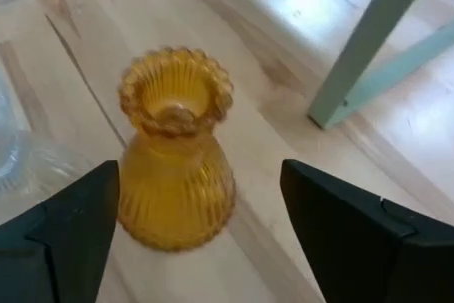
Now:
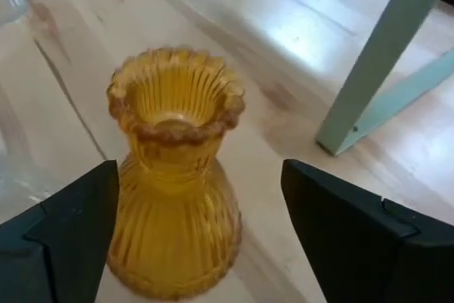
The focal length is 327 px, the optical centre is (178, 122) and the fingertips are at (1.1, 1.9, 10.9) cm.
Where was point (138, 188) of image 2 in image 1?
[146, 163]
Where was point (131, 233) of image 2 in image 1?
[139, 199]
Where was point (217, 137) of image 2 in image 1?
[208, 129]
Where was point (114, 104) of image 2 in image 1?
[124, 101]
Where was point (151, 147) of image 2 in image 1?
[154, 138]
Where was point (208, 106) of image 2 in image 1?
[203, 99]
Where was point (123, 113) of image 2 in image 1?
[132, 111]
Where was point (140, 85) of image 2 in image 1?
[145, 81]
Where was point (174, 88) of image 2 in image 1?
[174, 83]
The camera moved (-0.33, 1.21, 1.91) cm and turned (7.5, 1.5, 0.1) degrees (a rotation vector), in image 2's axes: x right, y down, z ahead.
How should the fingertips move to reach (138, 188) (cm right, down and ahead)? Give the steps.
In image 1: (146, 163)
Lens distortion: small
Corrected for the turn = (146, 163) rotated by (-7.5, -1.5, -0.1) degrees = (136, 208)
Parallax in y = 208 − 188 = 20 px
Pixels from centre = 208 − 122 = 86 px
Depth = (focal length × move down − pixels from centre × move ahead) ÷ parallax = (327 × 1.21 − 86 × 1.91) ÷ 20 = (395.67 − 164.26) ÷ 20 = 231.41 ÷ 20 = 11.6 cm
Right of the camera = (x − centre x) × depth ÷ focal length = (138 − 178) × 11.6 ÷ 327 = -1.4 cm
Down from the camera = (y − centre y) × depth ÷ focal length = (188 − 122) × 11.6 ÷ 327 = 2.3 cm
From the fingertips = (right, down, depth) − fingertips = (-1.4, 2.3, 11.6) − (1.1, 1.9, 10.9) = (-2.5, 0.4, 0.7) cm
Between the fingers? maybe
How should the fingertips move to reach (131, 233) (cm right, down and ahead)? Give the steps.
In image 1: (139, 199)
Lens distortion: small
Corrected for the turn = (139, 199) rotated by (-7.5, -1.5, -0.1) degrees = (129, 246)
Parallax in y = 246 − 233 = 13 px
Pixels from centre = 246 − 122 = 124 px
Depth = (focal length × move down − pixels from centre × move ahead) ÷ parallax = (327 × 1.21 − 124 × 1.91) ÷ 13 = (395.67 − 236.84) ÷ 13 = 158.83 ÷ 13 = 12.2 cm
Right of the camera = (x − centre x) × depth ÷ focal length = (131 − 178) × 12.2 ÷ 327 = -1.8 cm
Down from the camera = (y − centre y) × depth ÷ focal length = (233 − 122) × 12.2 ÷ 327 = 4.1 cm
From the fingertips = (right, down, depth) − fingertips = (-1.8, 4.1, 12.2) − (1.1, 1.9, 10.9) = (-2.9, 2.2, 1.3) cm
Between the fingers? no
